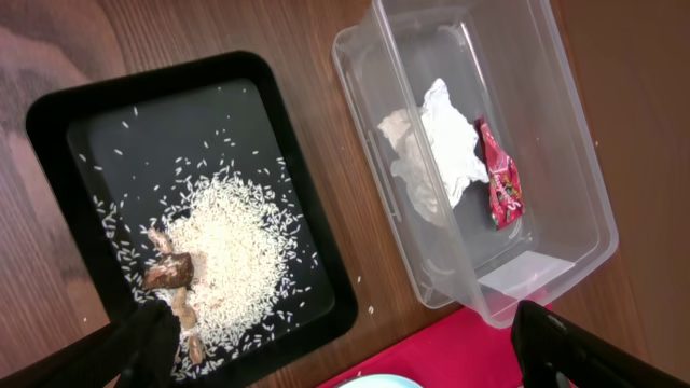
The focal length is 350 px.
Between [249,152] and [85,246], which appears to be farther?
[249,152]

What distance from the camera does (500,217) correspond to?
0.419 metres

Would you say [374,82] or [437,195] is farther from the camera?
[374,82]

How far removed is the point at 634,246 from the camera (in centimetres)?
50.4

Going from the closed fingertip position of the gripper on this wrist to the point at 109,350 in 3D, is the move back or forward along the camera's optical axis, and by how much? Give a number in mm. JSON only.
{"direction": "back", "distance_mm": 26}

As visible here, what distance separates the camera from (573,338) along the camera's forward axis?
0.231 ft

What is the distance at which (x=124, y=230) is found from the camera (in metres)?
0.302

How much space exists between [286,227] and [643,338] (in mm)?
579

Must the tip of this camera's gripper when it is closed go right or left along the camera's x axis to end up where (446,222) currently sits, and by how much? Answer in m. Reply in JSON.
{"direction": "right", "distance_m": 0.088}

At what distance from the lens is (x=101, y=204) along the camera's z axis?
11.70 inches

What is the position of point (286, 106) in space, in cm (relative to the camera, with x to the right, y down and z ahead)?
(-6.0, -9.0, 35.4)

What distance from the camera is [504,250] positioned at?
43.3cm

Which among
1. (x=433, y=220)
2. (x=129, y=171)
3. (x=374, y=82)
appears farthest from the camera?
(x=433, y=220)

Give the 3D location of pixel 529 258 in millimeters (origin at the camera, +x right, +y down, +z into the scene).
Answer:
(212, 73, 400)

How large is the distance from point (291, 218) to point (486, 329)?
0.279 metres

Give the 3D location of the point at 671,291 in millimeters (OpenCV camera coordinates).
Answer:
(451, 134, 480)

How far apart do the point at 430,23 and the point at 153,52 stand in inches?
11.89

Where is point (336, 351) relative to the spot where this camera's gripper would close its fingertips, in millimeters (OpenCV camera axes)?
(-8, 129, 267)

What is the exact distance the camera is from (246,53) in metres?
0.312

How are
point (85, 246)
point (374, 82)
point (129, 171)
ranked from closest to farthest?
point (85, 246) → point (129, 171) → point (374, 82)

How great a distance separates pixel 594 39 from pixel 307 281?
486mm

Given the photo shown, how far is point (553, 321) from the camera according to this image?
0.078m

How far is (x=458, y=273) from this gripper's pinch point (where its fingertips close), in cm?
24.6

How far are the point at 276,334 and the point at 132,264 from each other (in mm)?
146

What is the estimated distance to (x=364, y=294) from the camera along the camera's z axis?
1.236 ft

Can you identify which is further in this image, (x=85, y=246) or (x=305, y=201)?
(x=305, y=201)

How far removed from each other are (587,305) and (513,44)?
377 millimetres
